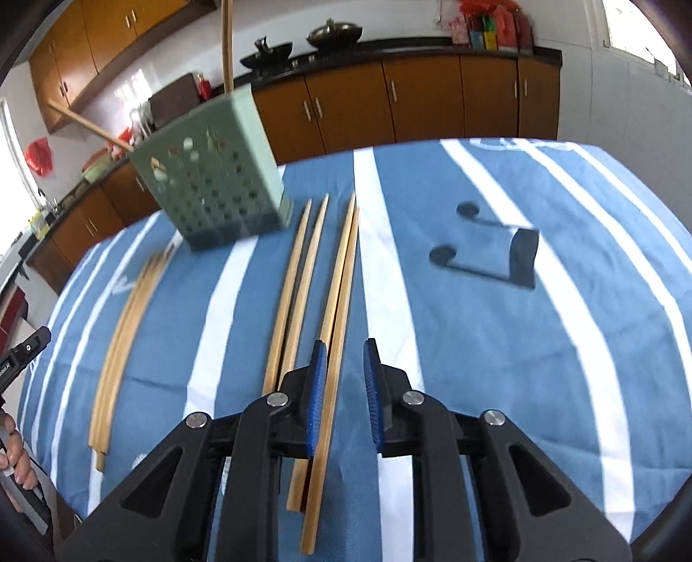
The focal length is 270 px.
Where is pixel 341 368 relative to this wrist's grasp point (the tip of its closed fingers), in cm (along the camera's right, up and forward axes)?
(-0.4, -1.6, 2.5)

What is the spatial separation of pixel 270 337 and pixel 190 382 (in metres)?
0.074

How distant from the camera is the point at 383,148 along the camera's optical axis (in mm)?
358

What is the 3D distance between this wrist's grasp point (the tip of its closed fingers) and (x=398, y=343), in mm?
42

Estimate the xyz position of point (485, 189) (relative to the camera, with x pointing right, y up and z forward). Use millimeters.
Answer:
(149, 97, 247)

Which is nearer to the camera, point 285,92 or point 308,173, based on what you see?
point 308,173

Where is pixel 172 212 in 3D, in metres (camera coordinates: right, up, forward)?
(-0.189, 0.074, 0.239)

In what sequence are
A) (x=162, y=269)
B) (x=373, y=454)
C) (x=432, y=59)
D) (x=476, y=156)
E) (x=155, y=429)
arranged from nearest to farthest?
(x=373, y=454) < (x=155, y=429) < (x=162, y=269) < (x=476, y=156) < (x=432, y=59)

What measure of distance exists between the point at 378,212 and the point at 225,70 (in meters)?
0.190

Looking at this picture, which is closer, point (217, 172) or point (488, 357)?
point (488, 357)

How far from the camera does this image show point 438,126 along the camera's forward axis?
4.017 ft

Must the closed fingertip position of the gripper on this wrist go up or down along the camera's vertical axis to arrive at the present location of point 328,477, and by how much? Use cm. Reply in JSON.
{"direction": "down", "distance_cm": 6.5}

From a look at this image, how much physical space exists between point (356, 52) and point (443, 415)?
5.499ft

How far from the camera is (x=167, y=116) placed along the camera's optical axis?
136.1 centimetres

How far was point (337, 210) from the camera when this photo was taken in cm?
26.7

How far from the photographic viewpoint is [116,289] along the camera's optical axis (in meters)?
0.282

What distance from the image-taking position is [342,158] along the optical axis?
1.174 feet

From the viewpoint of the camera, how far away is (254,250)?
9.91 inches

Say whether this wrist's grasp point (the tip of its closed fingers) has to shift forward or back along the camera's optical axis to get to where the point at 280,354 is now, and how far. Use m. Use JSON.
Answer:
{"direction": "forward", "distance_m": 0.038}

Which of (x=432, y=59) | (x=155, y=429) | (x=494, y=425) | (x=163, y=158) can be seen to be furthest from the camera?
(x=432, y=59)

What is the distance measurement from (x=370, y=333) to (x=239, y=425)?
0.113 m

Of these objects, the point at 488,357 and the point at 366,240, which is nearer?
the point at 488,357

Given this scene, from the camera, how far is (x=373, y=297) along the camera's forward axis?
0.605ft

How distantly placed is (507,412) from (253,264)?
0.758ft

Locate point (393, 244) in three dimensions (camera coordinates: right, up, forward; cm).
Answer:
(3.9, 3.0, 21.6)

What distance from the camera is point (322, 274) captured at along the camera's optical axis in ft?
0.687

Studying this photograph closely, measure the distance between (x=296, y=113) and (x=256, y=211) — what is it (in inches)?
46.93
